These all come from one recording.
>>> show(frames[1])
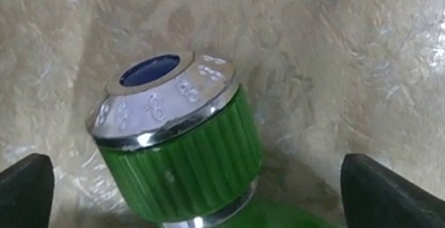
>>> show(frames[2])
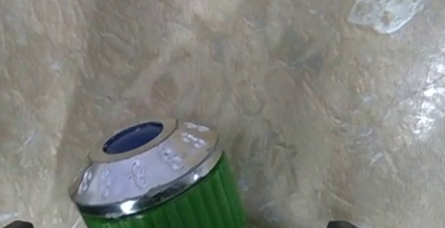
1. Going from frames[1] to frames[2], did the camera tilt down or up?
up
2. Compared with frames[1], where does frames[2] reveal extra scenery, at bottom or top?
top
